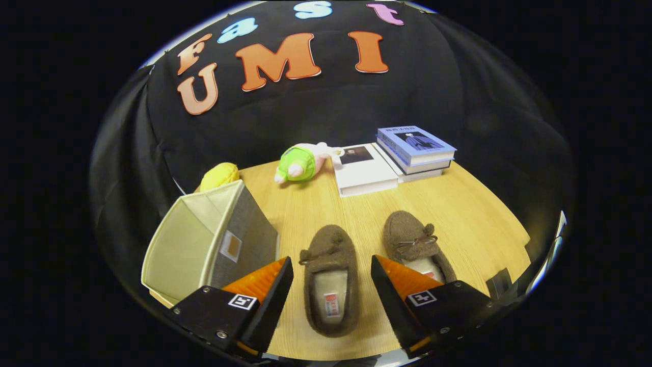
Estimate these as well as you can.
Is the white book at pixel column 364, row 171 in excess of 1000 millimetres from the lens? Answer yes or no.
no
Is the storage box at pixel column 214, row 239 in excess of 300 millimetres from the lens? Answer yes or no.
no
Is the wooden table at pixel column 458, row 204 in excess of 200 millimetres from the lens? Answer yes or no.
yes
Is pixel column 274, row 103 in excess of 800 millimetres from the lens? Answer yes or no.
no
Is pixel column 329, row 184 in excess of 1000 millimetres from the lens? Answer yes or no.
no
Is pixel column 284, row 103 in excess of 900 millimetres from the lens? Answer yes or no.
no
